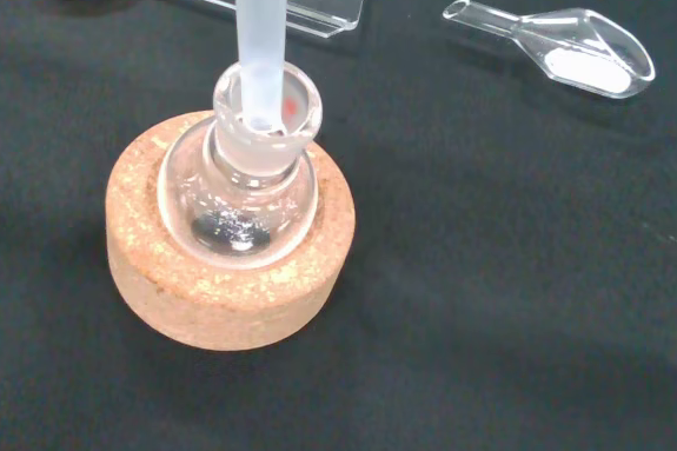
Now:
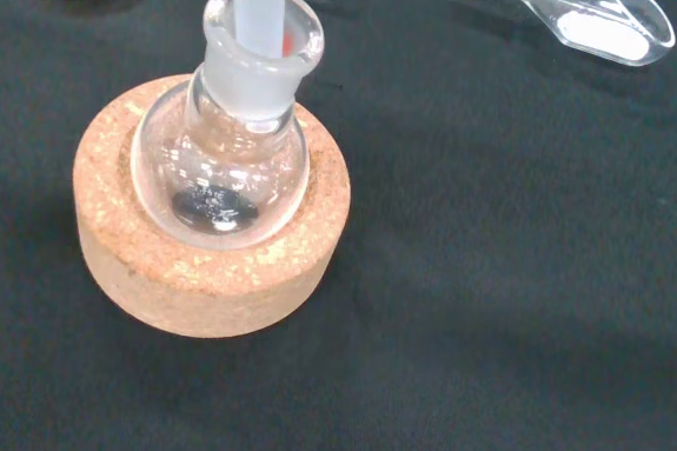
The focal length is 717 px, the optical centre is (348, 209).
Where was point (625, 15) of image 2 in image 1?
[607, 52]
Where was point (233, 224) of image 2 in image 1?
[249, 244]
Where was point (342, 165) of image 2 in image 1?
[347, 192]
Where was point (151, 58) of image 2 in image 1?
[170, 95]
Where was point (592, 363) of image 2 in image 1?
[580, 374]
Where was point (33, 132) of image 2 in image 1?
[64, 164]
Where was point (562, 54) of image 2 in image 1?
[549, 88]
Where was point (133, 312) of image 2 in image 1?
[158, 327]
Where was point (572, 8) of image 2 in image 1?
[559, 46]
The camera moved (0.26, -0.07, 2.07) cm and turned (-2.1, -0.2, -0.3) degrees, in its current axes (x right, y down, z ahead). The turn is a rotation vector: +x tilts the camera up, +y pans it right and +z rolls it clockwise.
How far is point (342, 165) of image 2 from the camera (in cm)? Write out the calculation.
Same point in image 1: (347, 192)
Lens distortion: small
With the camera's turn undone = (347, 192) rotated by (2.1, 0.2, 0.3) degrees = (350, 166)
Shift in x = 350 − 342 = 8 px, too small to triangulate
Depth by eye ≈ 21.8 cm
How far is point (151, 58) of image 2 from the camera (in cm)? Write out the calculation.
Same point in image 1: (170, 95)
Lens distortion: small
With the camera's turn undone = (170, 95) rotated by (2.1, 0.2, 0.3) degrees = (172, 67)
Shift in x = 172 − 151 = 21 px
Pixels from centre = 172 − 348 = -176 px
Depth = (focal length × move right − pixels from centre × move ahead) ÷ shift = (717 × 0.26 − (-176) × 2.07) ÷ 21 = (186.42 − (-364.32)) ÷ 21 = 550.74 ÷ 21 = 26.2 cm
